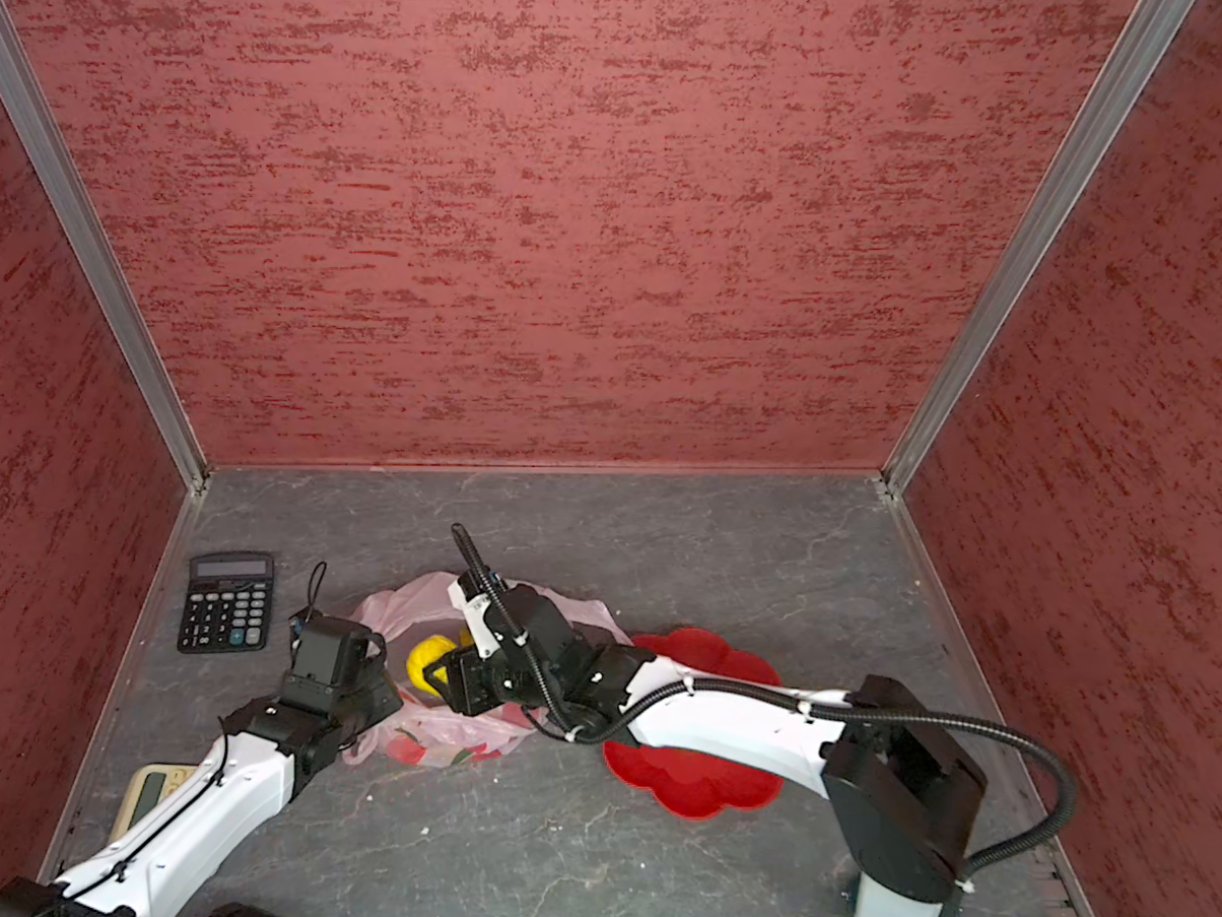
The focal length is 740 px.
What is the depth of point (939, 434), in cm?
117.3
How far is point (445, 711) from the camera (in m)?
0.851
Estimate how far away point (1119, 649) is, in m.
0.821
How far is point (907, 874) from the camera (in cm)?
49.2
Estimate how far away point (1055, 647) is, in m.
0.918
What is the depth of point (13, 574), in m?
0.829
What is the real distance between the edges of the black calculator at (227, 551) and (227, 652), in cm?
15.9
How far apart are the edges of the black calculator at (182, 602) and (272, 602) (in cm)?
12.9
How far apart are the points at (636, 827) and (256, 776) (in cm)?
48.7
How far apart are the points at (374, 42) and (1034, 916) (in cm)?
119.3
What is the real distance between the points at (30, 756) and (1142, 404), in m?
1.300
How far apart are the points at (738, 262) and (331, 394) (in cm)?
62.6
